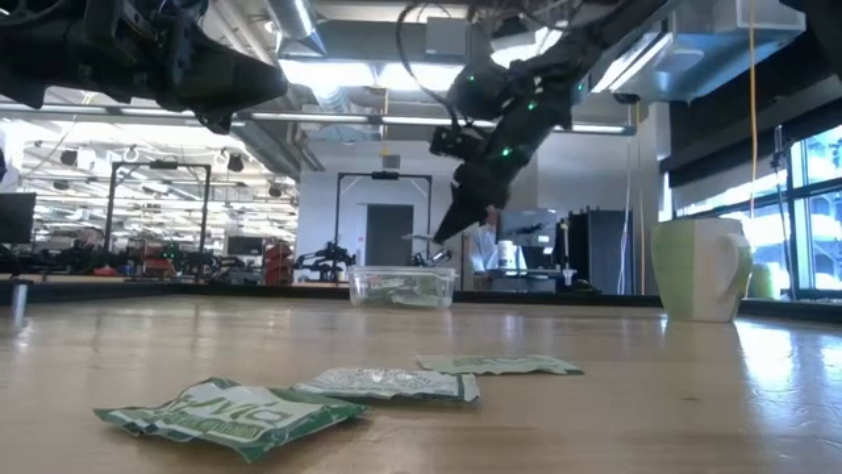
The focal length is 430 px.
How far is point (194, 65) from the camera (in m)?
0.332
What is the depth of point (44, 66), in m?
0.331
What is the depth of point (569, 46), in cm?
47.4
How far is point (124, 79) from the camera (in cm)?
33.4
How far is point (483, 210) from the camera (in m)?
0.500
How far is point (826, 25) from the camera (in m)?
0.417
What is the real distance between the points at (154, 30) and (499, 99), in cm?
35.5
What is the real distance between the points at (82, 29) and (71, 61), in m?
0.092
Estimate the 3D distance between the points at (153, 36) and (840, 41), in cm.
59.8
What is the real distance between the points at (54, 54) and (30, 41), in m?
0.018
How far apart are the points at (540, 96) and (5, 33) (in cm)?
48.2
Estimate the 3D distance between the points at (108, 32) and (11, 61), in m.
0.144
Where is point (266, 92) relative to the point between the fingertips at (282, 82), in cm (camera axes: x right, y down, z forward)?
-1.6, 0.6, 0.8
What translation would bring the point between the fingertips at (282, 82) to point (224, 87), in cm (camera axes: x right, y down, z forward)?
-3.7, 1.3, -2.4
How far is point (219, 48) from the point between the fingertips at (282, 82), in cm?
5.1
